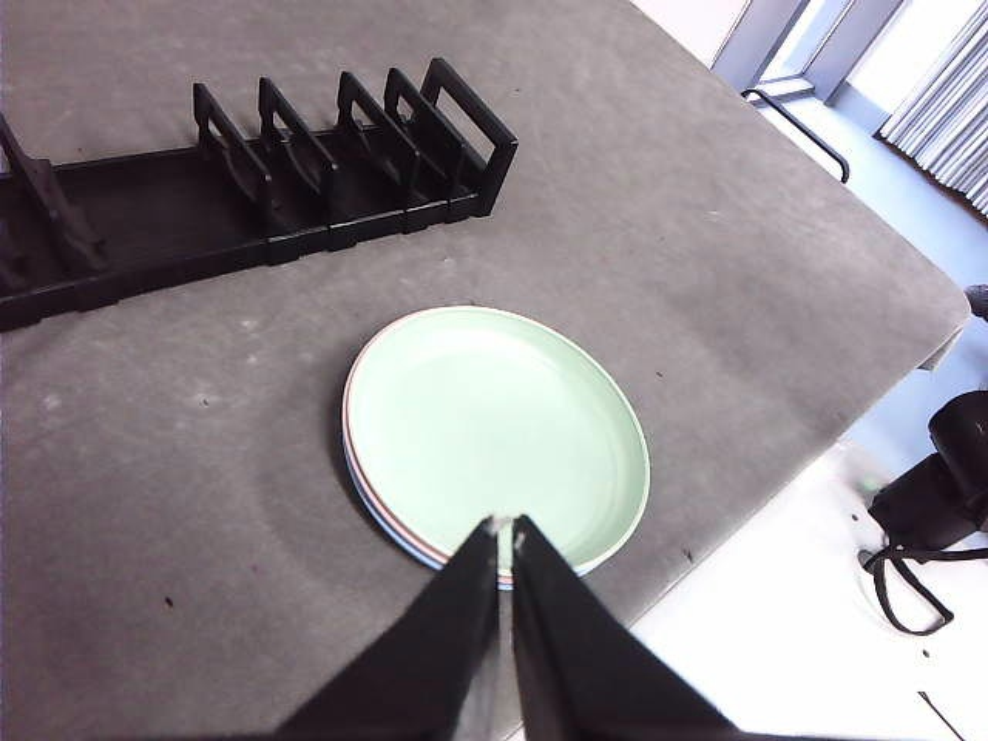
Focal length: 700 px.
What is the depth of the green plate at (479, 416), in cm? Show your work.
Real size: about 20.8 cm
Edges: (343, 416), (647, 454)
Size in the image = sqrt((647 - 343)^2 + (454 - 416)^2) = 306 px
Distance = focal length * real size / size in the image = 700 * 20.8 / 306 = 47.6 cm
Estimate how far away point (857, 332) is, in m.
0.732
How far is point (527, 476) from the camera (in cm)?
46.9
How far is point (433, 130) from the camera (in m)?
0.591
